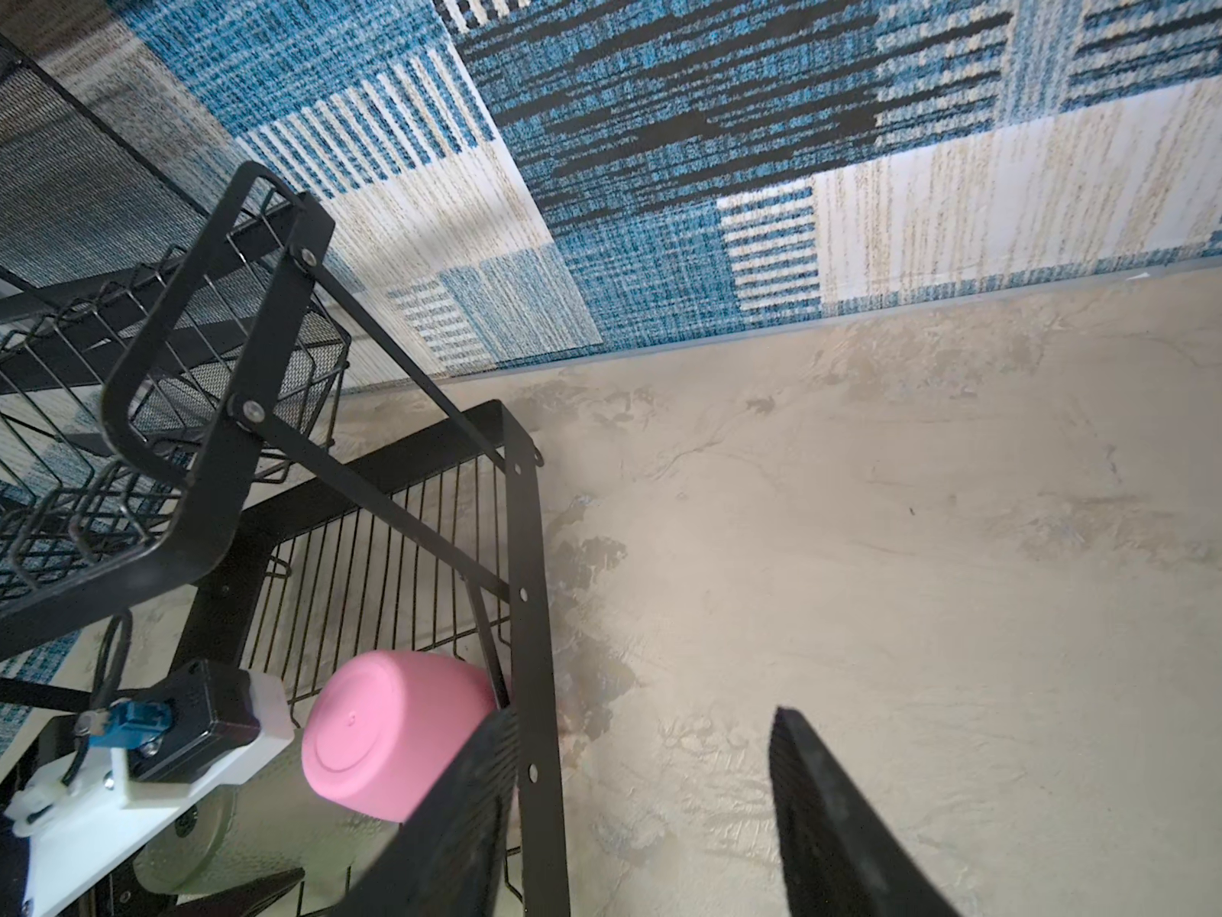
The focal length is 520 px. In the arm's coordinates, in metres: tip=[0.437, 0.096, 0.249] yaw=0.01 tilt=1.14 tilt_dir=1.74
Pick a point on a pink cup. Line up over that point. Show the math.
Pink cup: at (399, 711)
Spot straight below the gripper: (788, 825)
Offset right in the picture ≈ -0.152 m
Offset up in the picture ≈ 0.039 m
Picture right, in the arm's axes = (cos(yaw), sin(yaw)) = (cos(0.01), sin(0.01)) = (1.000, 0.010)
Picture up, in the arm's axes = (-sin(yaw), cos(yaw)) = (-0.010, 1.000)
Move = offset right × picture right + offset up × picture up = -0.152 × (1.000, 0.010) + 0.039 × (-0.010, 1.000) = (-0.152, 0.037) m
Target = tip + move = (0.437, 0.096) + (-0.152, 0.037) = (0.285, 0.133) m
Distance to move = √((-0.152)² + 0.037²) = 0.156 m
Lined up already (within 0.02 m)? 0.156 ≥ 0.02, so no
